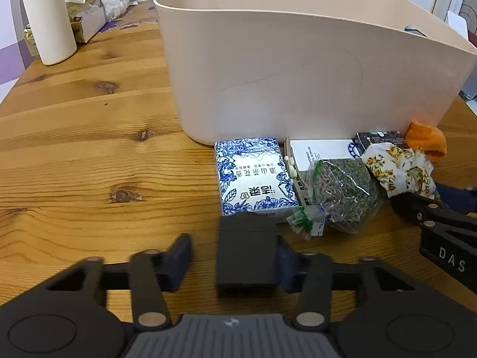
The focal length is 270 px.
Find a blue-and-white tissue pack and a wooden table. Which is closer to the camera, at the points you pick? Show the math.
Blue-and-white tissue pack: at (254, 177), depth ~ 17.6 cm
Wooden table: at (69, 142), depth ~ 22.5 cm
Comparison: 17.6 < 22.5
Closer to the camera: blue-and-white tissue pack
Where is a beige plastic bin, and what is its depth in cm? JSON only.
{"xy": [303, 60], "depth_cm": 16.2}
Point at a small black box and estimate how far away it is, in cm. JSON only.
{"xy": [246, 258], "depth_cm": 13.0}
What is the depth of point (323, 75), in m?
0.17
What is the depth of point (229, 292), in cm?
14.5
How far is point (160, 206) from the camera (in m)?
0.19
